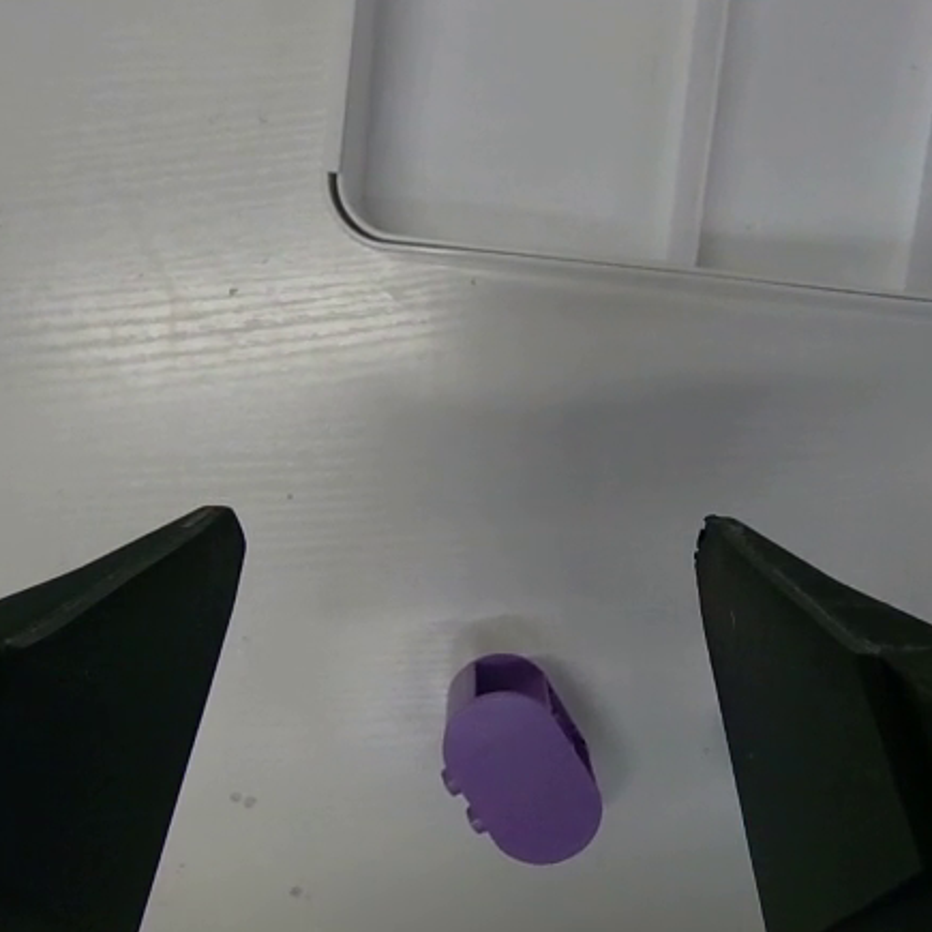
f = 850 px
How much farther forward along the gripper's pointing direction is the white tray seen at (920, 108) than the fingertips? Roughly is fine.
The white tray seen at (920, 108): 0.17 m.
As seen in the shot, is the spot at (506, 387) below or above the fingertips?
In the shot, the spot at (506, 387) is above the fingertips.
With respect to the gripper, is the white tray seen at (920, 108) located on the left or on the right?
Right for the white tray seen at (920, 108).
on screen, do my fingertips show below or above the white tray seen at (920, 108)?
The fingertips appear below the white tray seen at (920, 108) in the picture.
